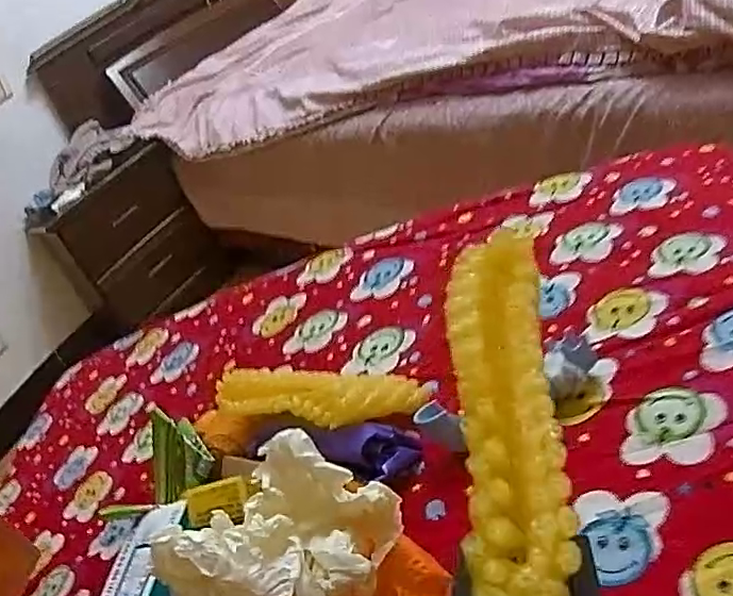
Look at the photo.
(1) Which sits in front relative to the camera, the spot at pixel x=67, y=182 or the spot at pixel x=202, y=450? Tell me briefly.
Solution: Going with the spot at pixel x=202, y=450.
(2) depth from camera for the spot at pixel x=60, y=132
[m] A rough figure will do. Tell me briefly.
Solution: 2.0m, roughly.
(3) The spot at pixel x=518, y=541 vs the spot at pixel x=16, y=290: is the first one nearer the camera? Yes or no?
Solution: yes
